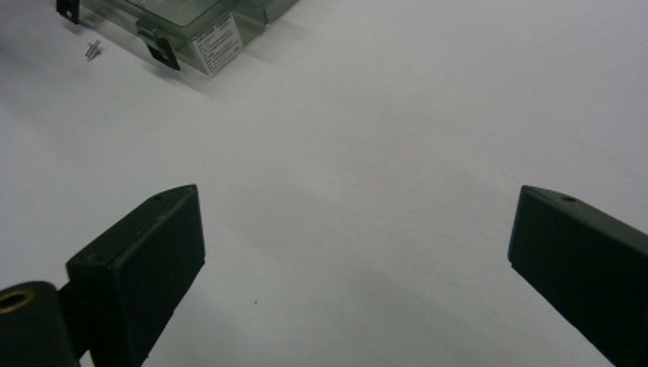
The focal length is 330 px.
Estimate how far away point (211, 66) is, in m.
0.228
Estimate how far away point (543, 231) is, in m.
0.082
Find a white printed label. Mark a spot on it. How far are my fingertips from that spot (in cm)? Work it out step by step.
Where the fingertips would meet: at (349, 202), depth ≈ 11.2 cm
White printed label: at (217, 43), depth ≈ 22.1 cm
Ahead = object depth − fingertip depth = 22.1 − 11.2 = 10.9 cm
Right of the fingertips ≈ -7.9 cm
Down from the fingertips ≈ -10.0 cm
Total distance = √(ahead² + right² + down²) = √(10.9² + (-7.9)² + (-10.0)²) = 16.8 cm
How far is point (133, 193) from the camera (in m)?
0.198
